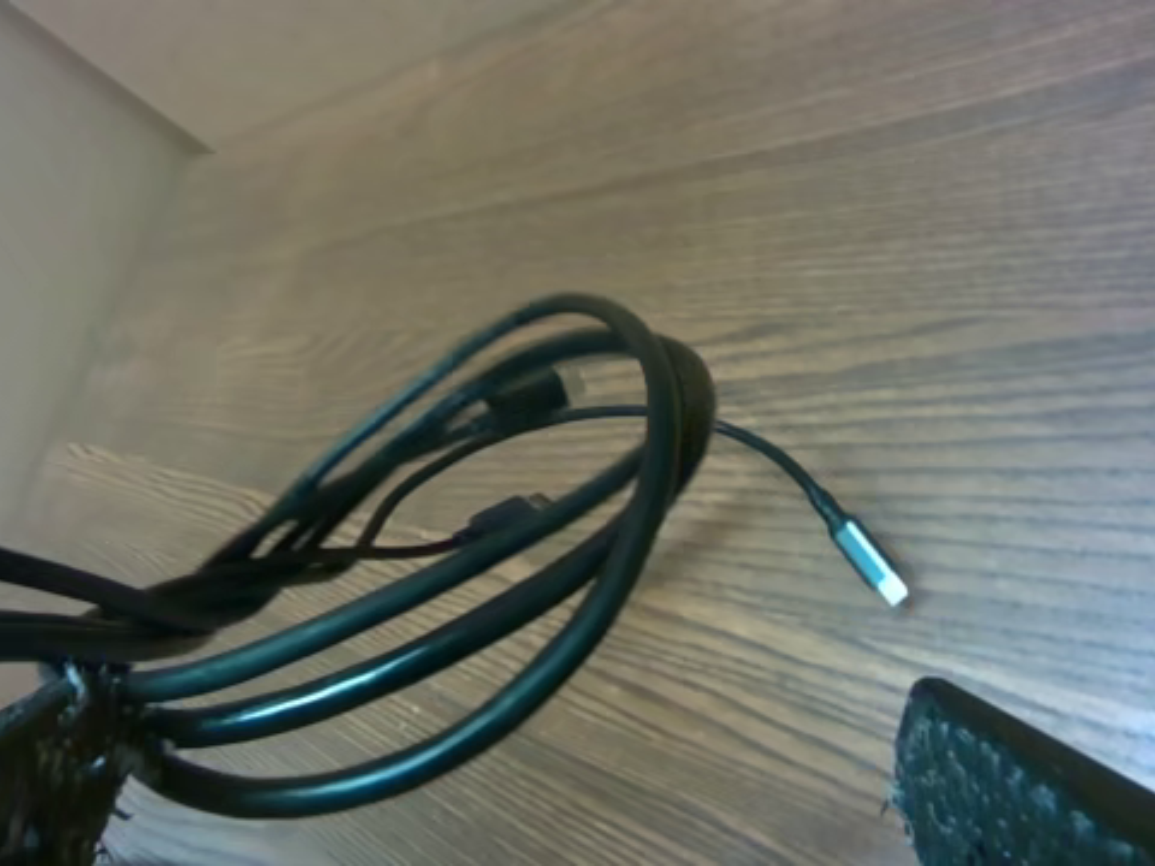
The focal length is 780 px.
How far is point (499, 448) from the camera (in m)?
0.409
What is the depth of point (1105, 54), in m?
0.285
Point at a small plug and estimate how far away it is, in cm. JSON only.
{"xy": [853, 540], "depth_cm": 26.9}
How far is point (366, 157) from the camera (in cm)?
64.5
